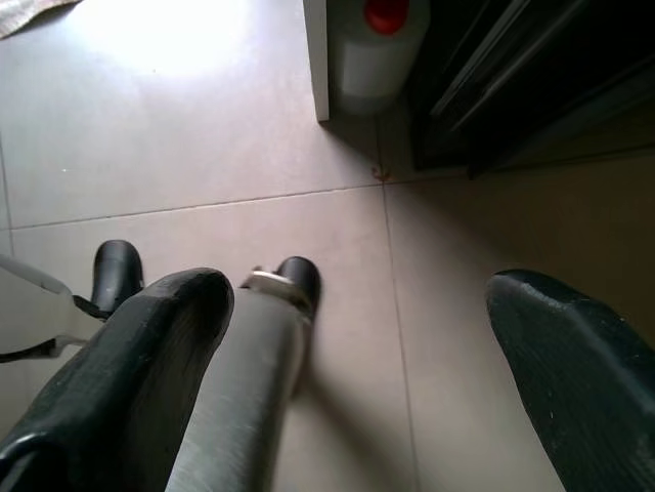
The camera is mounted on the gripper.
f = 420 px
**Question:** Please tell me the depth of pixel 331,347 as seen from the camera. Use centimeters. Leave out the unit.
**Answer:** 62.7

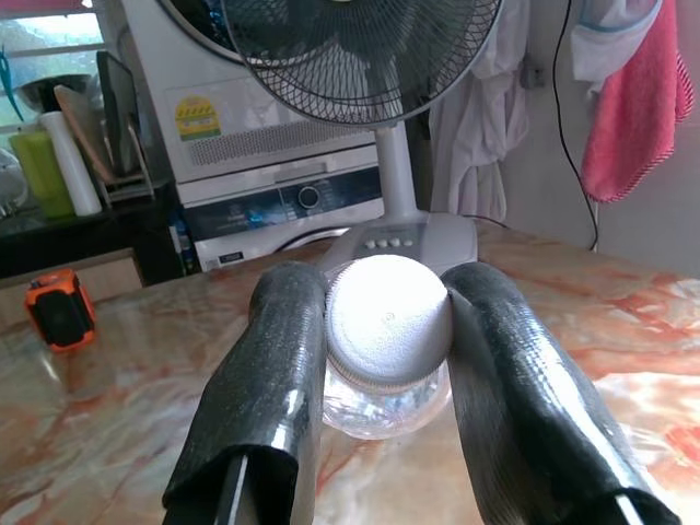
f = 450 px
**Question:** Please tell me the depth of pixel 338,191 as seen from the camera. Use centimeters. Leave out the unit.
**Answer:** 104.5

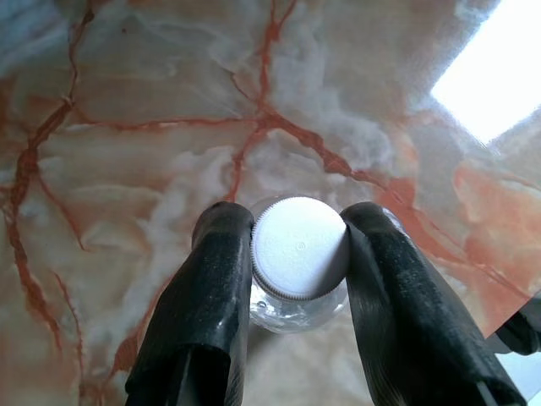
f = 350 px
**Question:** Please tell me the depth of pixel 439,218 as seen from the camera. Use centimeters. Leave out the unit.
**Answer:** 23.0

